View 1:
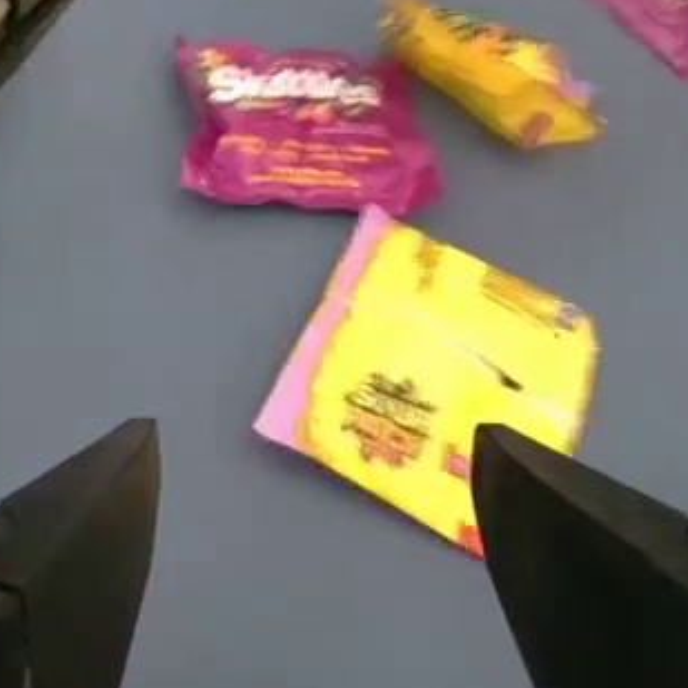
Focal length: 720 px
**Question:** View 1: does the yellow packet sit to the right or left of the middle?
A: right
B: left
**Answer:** A

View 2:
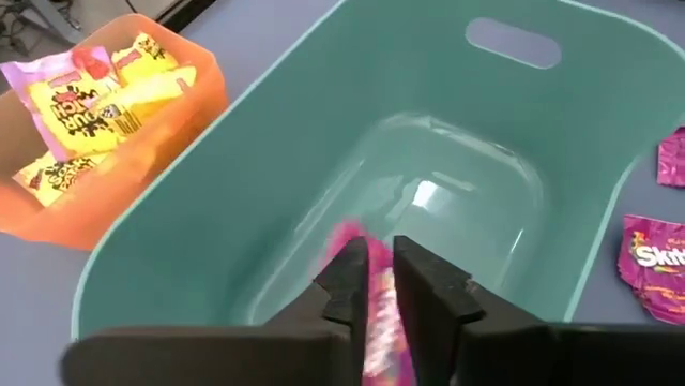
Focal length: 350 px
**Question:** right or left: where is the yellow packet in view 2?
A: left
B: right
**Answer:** A

